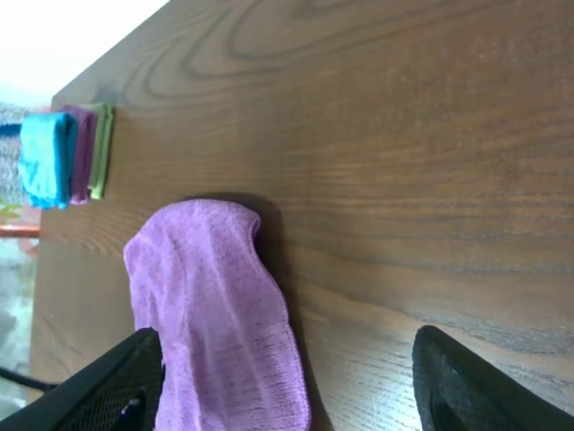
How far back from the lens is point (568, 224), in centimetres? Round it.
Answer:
Approx. 18 centimetres.
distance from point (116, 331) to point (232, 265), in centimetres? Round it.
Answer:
Approx. 33 centimetres.
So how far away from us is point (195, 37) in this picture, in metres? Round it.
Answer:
Approx. 0.44 metres.
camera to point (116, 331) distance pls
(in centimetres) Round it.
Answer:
Approx. 56 centimetres.
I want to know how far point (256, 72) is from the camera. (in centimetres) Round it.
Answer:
Approx. 35 centimetres.
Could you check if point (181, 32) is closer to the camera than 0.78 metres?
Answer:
Yep.
